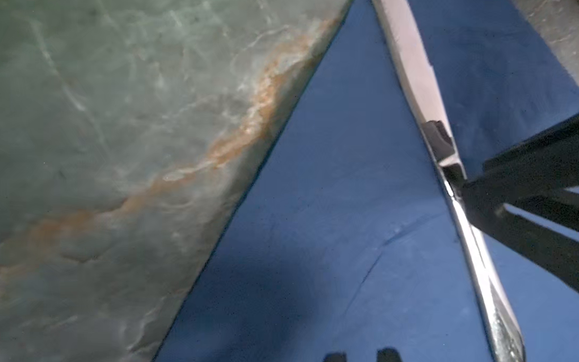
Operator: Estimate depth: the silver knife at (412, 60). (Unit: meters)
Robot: The camera is 0.127 m from the silver knife at (412, 60).
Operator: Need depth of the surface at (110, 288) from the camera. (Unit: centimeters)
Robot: It's about 10.4 cm away.
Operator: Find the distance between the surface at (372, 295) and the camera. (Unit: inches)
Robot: Roughly 4.9 in from the viewpoint.
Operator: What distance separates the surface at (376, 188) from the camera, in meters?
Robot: Roughly 0.126 m.
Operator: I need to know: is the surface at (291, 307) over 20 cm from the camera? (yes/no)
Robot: No.
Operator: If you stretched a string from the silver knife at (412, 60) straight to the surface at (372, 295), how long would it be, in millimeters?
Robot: Estimated: 82 mm.
